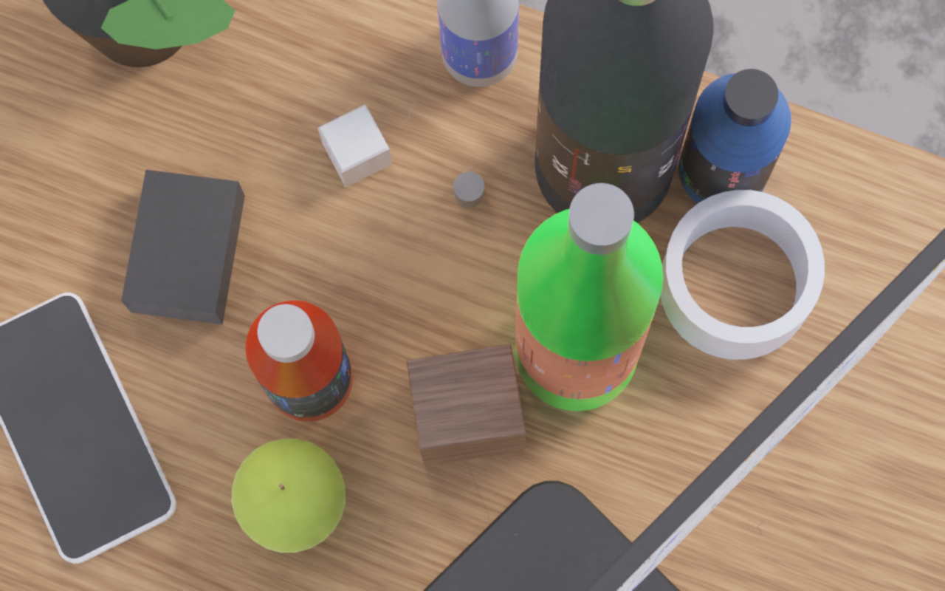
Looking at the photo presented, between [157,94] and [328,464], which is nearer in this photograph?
[328,464]

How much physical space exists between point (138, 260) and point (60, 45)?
168 millimetres

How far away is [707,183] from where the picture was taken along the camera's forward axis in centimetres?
113.5

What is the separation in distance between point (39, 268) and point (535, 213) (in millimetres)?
315

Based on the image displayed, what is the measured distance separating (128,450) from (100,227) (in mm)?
146

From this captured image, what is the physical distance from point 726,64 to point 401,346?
3.490ft

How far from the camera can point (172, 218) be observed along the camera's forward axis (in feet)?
3.775

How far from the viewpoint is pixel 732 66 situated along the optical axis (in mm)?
2127

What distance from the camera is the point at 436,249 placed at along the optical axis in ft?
3.857

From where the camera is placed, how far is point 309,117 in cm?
119.8

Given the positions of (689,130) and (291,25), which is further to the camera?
(291,25)

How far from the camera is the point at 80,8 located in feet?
3.690

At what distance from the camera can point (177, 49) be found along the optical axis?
120.7 cm

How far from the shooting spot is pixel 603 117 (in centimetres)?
97.2

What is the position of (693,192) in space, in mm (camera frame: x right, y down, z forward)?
(138, -64, 1168)

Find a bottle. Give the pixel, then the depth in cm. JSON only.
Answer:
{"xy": [585, 301], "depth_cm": 93.8}

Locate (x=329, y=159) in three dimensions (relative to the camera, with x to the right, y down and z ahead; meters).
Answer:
(-0.091, -0.087, 1.191)
